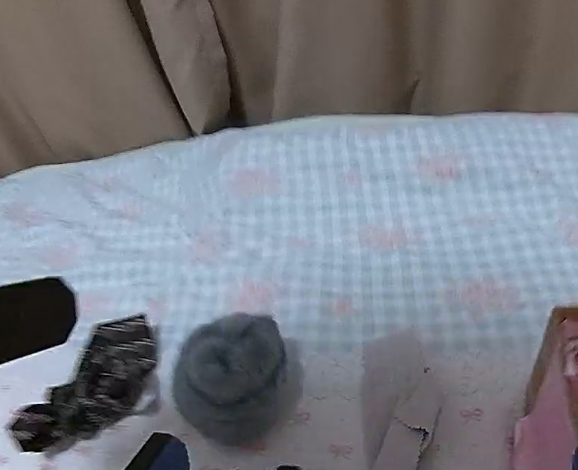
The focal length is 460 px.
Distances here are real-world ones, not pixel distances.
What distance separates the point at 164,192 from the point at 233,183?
108mm

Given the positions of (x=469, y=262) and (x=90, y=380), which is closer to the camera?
(x=90, y=380)

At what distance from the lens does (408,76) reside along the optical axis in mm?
666

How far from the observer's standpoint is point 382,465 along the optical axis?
24.9cm

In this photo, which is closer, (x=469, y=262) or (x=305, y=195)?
(x=469, y=262)

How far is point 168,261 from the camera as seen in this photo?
441mm

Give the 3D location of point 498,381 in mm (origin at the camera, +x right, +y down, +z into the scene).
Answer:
(143, 99, 277)

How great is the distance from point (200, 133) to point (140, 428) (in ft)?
1.550

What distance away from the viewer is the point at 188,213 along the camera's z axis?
491mm

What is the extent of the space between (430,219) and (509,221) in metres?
0.076

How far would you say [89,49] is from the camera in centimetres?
60.9

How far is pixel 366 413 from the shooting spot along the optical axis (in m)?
0.280

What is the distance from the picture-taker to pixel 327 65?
615mm

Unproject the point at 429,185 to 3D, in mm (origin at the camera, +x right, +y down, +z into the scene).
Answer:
(137, -51, 436)

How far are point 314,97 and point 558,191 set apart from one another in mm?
367

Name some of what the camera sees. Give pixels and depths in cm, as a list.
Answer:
- open cardboard box (555, 469): 17.1 cm

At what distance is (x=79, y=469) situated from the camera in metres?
0.278

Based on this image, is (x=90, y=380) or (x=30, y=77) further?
(x=30, y=77)
